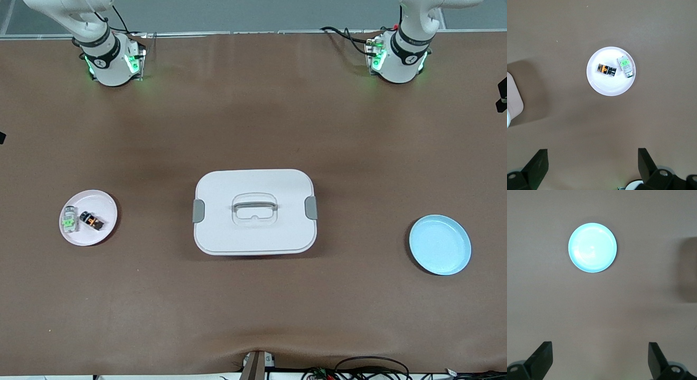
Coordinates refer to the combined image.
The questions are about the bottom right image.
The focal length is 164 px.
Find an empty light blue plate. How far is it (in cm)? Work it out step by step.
Location: (592, 247)
Edge pixels: (592, 222), (592, 272)
Apparent size = 272 - 222 = 50 px
Physical size ~ 18.6 cm
Depth = focal length * physical size / apparent size = 164 * 18.6 / 50 = 61.0 cm
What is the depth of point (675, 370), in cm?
10.5
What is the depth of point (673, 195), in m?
0.60
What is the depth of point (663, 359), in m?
0.12
